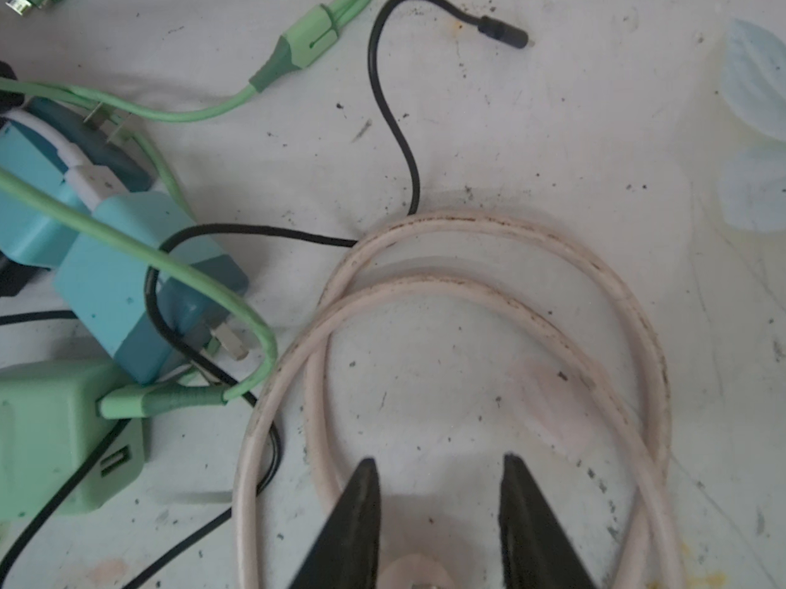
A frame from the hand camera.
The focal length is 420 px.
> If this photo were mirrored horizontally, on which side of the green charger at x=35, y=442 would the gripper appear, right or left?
left
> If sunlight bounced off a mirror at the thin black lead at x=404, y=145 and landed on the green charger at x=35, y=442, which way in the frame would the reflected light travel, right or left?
left
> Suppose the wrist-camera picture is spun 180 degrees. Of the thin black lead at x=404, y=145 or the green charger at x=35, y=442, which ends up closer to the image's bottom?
the thin black lead
